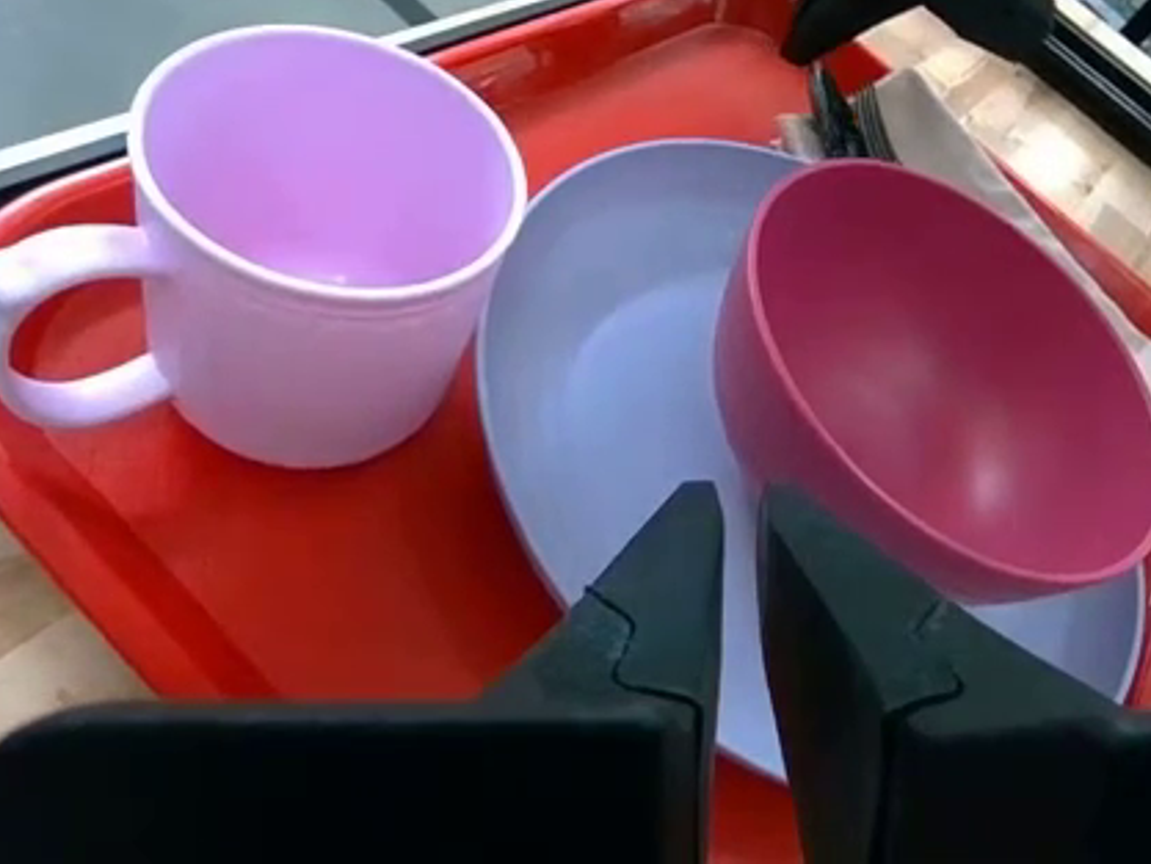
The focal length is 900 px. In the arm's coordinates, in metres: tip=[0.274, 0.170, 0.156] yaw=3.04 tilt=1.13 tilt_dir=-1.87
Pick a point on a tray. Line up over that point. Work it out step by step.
Tray: pixel (277, 583)
Going straight down, the gripper lands at: (470, 860)
Gap right in the picture ≈ -0.061 m
Gap up in the picture ≈ 0.060 m
Picture right, in the arm's axes = (cos(yaw), sin(yaw)) = (cos(3.04), sin(3.04)) = (-0.995, 0.101)
Picture up, in the arm's axes = (-sin(yaw), cos(yaw)) = (-0.101, -0.995)
Move = gap right × picture right + gap up × picture up = -0.061 × (-0.995, 0.101) + 0.060 × (-0.101, -0.995) = (0.055, -0.066) m
New position = tip + move = (0.274, 0.170) + (0.055, -0.066) = (0.329, 0.104) m
Length of the move = √(0.055² + (-0.066)²) = 0.086 m
Lined up before the move (within 0.02 m)? 0.086 ≥ 0.02, so no
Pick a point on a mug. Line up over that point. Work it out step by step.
Mug: pixel (324, 158)
Going straight down, the gripper lands at: (470, 860)
Gap right in the picture ≈ -0.079 m
Gap up in the picture ≈ 0.153 m
Picture right, in the arm's axes = (cos(yaw), sin(yaw)) = (cos(3.04), sin(3.04)) = (-0.995, 0.101)
Picture up, in the arm's axes = (-sin(yaw), cos(yaw)) = (-0.101, -0.995)
Move = gap right × picture right + gap up × picture up = -0.079 × (-0.995, 0.101) + 0.153 × (-0.101, -0.995) = (0.063, -0.160) m
New position = tip + move = (0.274, 0.170) + (0.063, -0.160) = (0.337, 0.010) m
Length of the move = √(0.063² + (-0.160)²) = 0.172 m
Lined up before the move (within 0.02 m)? 0.172 ≥ 0.02, so no
